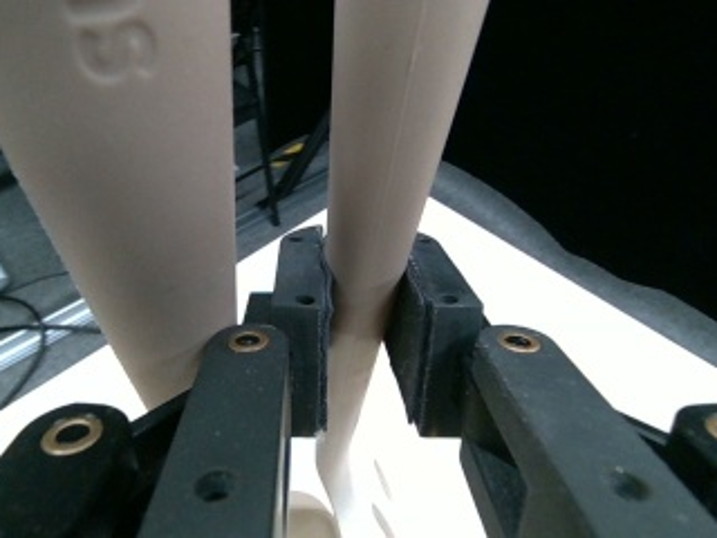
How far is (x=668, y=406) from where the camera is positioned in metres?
0.457

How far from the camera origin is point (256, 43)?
4.408 ft

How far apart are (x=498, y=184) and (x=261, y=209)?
0.750 metres

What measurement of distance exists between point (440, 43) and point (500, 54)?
1.409 m

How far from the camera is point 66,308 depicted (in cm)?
119.1

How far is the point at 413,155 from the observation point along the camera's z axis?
7.1 cm

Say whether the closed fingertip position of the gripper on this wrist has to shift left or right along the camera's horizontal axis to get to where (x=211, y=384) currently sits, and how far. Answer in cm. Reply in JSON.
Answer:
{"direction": "left", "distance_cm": 2.1}

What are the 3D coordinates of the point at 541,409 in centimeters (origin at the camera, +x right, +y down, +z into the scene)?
(2.3, 1.7, 6.2)

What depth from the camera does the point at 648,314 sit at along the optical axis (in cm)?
139.5

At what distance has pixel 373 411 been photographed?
0.415 meters

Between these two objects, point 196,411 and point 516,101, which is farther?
point 516,101

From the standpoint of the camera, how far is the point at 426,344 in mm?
84

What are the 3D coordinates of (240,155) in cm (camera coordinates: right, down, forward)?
(-41.8, -40.0, 169.8)

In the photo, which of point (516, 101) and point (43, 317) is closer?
point (43, 317)

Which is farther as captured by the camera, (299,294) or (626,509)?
(299,294)

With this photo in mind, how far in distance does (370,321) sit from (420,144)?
4.3 centimetres

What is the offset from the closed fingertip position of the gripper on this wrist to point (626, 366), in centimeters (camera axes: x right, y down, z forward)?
(25.3, 9.1, 37.0)

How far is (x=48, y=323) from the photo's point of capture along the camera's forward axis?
1.151 m

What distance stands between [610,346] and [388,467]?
263 mm

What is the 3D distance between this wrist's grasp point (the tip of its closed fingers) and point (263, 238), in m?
1.356

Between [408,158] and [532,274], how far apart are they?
1.701 feet

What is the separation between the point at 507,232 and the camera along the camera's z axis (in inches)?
62.44

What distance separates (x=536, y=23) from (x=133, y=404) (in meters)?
1.243

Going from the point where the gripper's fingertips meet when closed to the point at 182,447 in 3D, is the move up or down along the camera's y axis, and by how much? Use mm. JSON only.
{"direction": "down", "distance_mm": 18}

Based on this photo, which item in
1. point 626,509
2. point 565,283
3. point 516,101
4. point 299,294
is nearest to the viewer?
point 626,509

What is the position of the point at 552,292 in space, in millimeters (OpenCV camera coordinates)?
(207, 25, 539)

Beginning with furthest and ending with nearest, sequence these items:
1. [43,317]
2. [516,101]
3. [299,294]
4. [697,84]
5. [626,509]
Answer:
[516,101] > [43,317] > [697,84] > [299,294] > [626,509]
